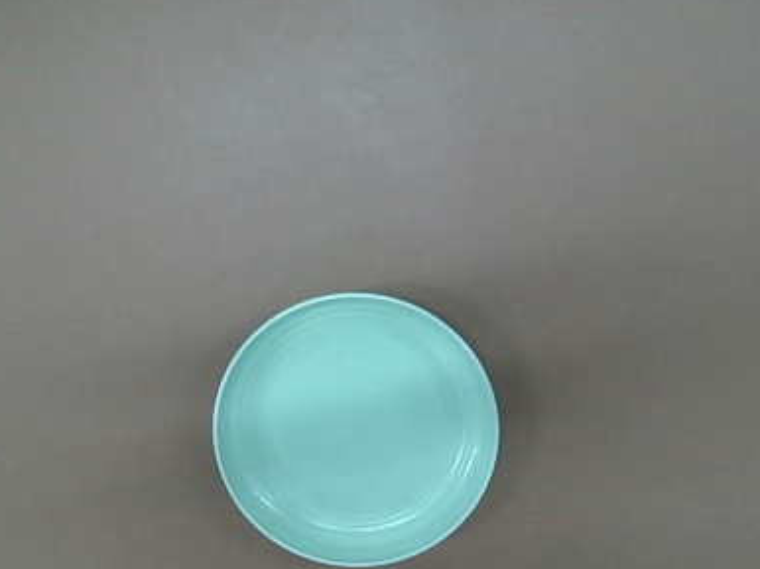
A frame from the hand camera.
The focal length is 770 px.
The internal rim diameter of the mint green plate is 7.3 inches.
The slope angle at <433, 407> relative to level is 4°.
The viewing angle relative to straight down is 7°.
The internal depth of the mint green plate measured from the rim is 0.8 inches.
